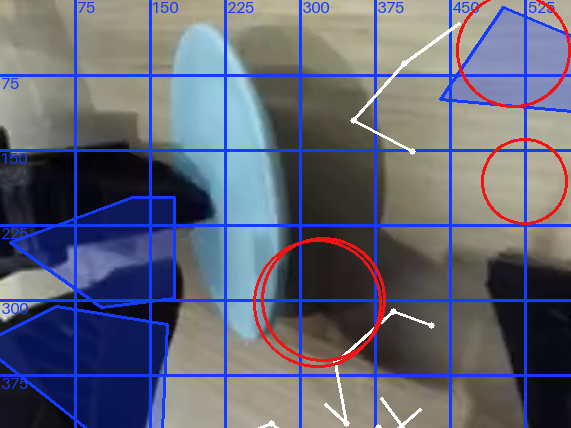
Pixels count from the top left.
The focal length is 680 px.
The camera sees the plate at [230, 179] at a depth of 24.9cm.
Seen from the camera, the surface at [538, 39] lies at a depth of 19.4cm.
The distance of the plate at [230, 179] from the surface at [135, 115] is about 9.7cm.
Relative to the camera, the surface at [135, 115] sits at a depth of 32.5cm.
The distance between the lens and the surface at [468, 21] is 20.8cm.
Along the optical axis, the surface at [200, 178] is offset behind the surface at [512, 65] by 8.2cm.
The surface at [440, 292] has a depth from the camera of 22.5cm.
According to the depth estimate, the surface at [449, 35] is 21.2cm from the camera.
